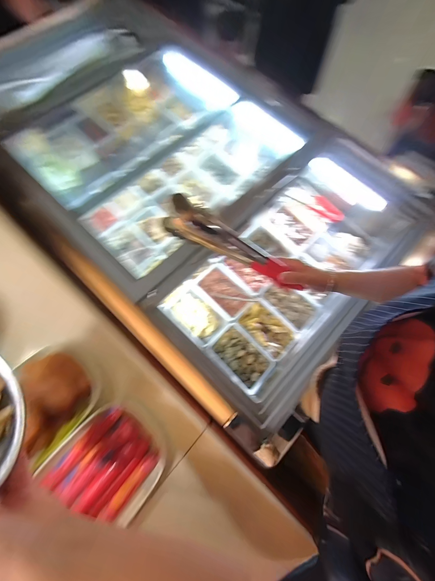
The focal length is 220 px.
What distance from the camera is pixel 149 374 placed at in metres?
0.410

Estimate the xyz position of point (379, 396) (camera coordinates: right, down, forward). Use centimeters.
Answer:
(15.2, 10.0, 20.0)

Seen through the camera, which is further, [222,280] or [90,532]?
[222,280]

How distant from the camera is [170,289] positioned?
0.583 metres

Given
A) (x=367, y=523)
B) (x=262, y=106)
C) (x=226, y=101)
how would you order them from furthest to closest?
(x=226, y=101)
(x=262, y=106)
(x=367, y=523)

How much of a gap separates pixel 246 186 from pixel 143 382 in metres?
0.823

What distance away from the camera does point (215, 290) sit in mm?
787

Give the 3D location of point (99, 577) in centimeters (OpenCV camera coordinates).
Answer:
(-10.1, 24.7, 19.0)

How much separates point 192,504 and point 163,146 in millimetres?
1163

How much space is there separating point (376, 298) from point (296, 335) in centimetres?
35.2

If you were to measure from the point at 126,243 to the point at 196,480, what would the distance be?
0.729 m

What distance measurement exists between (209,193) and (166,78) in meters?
0.566

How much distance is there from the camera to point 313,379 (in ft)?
1.480

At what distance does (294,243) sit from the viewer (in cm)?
82.8

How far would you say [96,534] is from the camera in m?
0.212

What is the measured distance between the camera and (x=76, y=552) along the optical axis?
0.192 meters

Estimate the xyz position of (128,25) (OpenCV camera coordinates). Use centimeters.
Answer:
(-40.4, -119.9, 101.6)

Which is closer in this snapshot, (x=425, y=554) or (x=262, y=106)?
(x=425, y=554)

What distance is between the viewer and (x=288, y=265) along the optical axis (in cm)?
40.1

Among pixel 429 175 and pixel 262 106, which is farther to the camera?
pixel 429 175

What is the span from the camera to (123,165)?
36.93 inches

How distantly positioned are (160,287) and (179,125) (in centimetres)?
79.3

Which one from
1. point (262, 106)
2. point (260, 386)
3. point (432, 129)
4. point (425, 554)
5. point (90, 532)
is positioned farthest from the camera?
point (432, 129)
